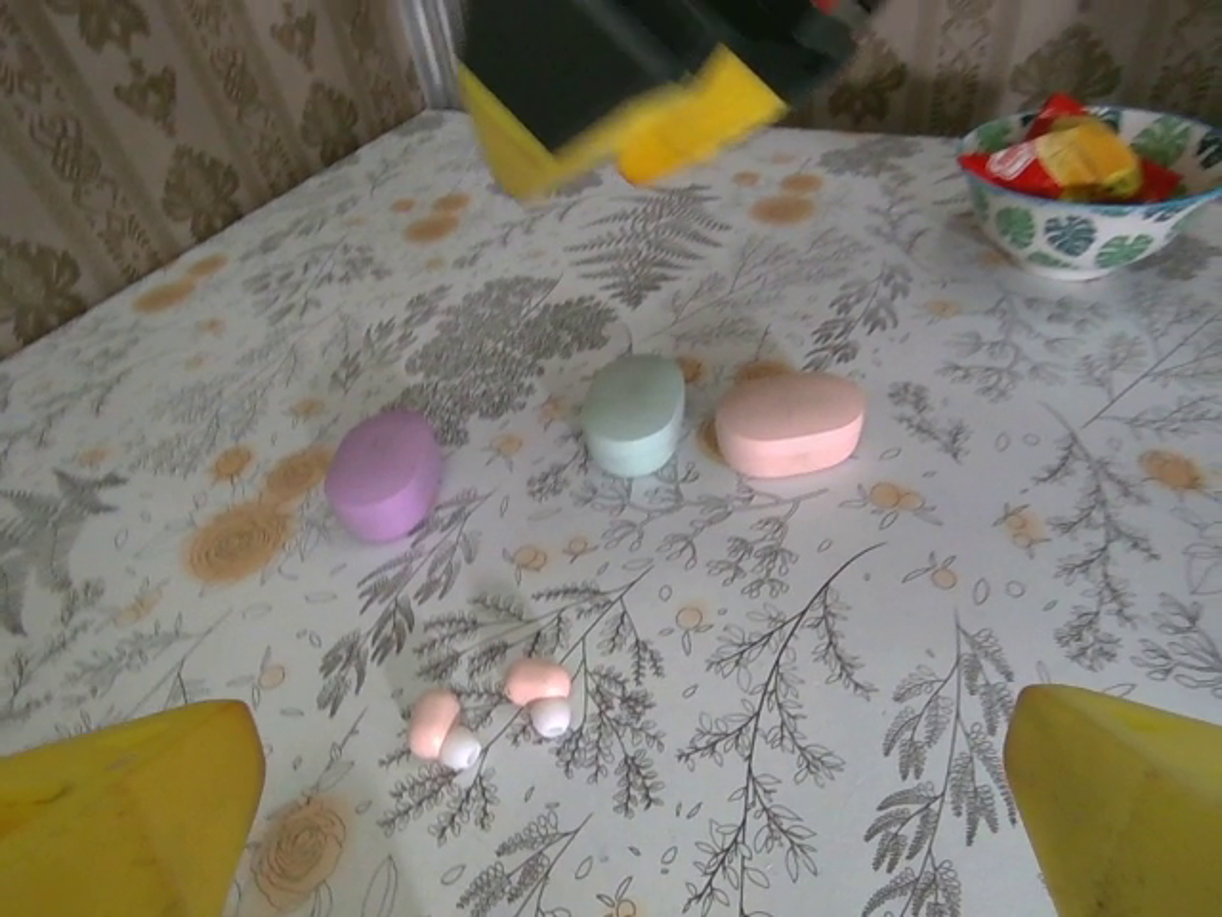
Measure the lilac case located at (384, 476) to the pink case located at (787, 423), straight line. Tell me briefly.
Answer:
About 159 mm.
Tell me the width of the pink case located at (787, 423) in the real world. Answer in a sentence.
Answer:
It measures about 59 mm.
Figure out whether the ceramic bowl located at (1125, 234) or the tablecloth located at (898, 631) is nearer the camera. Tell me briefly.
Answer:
Should be the tablecloth.
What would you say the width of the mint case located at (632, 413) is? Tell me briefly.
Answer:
Approximately 41 mm.
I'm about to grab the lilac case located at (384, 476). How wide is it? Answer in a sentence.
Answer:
It measures about 44 mm.
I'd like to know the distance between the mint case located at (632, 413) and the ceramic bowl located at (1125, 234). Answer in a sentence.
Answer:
They're about 240 mm apart.
